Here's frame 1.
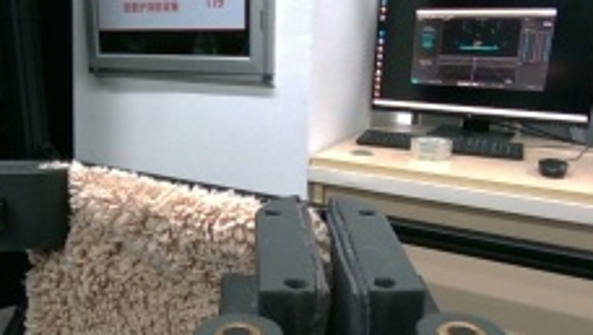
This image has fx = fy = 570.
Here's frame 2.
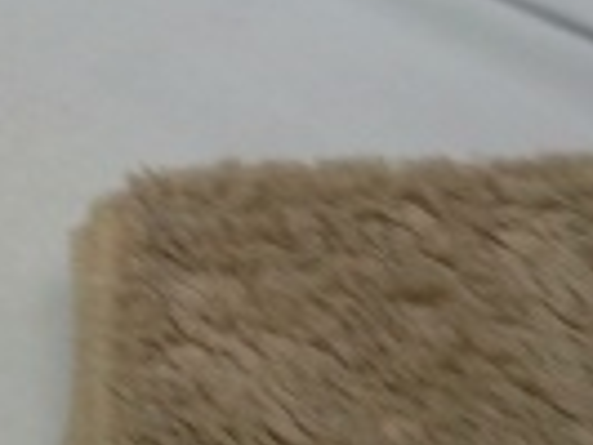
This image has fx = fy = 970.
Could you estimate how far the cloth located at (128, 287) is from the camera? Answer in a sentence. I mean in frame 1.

From the lens, the cloth located at (128, 287) is about 0.16 meters away.

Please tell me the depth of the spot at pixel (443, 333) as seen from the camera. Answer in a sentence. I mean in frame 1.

The range from the camera to the spot at pixel (443, 333) is 0.07 meters.

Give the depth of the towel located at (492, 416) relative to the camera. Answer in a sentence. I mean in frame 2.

The scene depth at the towel located at (492, 416) is 0.13 meters.

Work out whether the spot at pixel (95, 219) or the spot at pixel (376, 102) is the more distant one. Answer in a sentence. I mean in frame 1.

Between the spot at pixel (95, 219) and the spot at pixel (376, 102), the more distant from the lens is the spot at pixel (376, 102).

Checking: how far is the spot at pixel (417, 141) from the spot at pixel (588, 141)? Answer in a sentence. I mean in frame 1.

From the spot at pixel (417, 141) to the spot at pixel (588, 141) it is 0.49 meters.

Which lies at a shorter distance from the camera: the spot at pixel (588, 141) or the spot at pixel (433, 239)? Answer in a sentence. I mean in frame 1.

Looking at the spot at pixel (588, 141) and the spot at pixel (433, 239), the camera sits closer to the spot at pixel (433, 239).

